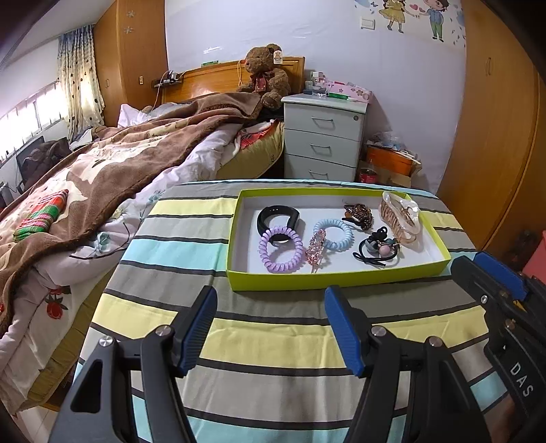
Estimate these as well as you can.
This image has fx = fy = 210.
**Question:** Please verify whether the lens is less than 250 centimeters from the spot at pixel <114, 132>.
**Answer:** Yes

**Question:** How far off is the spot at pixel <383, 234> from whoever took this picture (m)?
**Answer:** Approximately 0.245 meters.

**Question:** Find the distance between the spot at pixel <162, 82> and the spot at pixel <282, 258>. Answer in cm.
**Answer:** Roughly 212.3 centimeters in a straight line.

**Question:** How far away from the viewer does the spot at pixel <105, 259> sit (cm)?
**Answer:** 37.5 centimeters or so.

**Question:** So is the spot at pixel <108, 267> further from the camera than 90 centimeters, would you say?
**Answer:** No

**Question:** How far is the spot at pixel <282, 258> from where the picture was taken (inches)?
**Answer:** That's 9.7 inches.

